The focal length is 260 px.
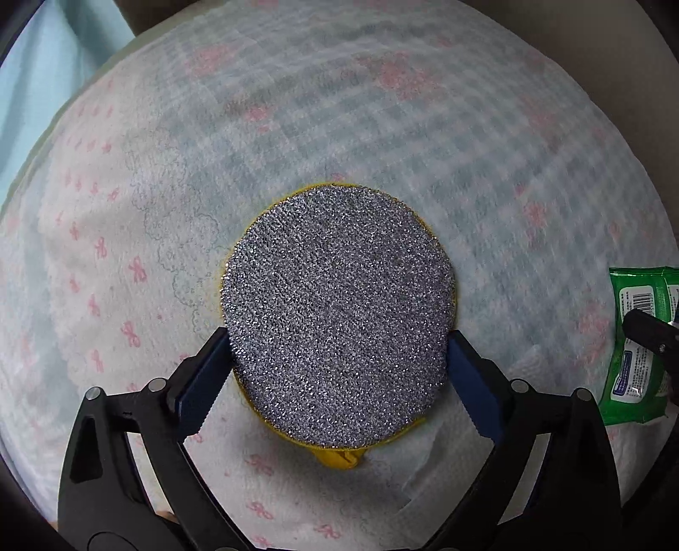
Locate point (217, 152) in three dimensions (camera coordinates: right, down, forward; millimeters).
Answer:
(-67, -60, 123)

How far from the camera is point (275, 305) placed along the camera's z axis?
101 mm

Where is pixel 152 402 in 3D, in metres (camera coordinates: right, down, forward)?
(-0.060, 0.045, 0.058)

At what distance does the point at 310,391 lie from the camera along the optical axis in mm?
92

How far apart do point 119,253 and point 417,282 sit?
0.523ft

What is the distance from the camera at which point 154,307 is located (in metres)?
0.103

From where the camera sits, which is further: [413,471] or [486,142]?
[486,142]

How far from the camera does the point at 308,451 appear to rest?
0.092 meters

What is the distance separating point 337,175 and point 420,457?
13.5 centimetres

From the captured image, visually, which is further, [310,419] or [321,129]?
[321,129]

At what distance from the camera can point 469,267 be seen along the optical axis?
10.5 cm

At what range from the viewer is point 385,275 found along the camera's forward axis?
10.3 centimetres

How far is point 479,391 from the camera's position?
0.073 meters

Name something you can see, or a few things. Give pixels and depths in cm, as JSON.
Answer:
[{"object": "checked cloth", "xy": [382, 127], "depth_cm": 12.3}]

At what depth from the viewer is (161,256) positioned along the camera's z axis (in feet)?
0.359

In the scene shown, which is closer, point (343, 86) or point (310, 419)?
point (310, 419)

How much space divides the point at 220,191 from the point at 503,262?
5.54 inches

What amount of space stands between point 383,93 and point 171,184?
0.439 feet
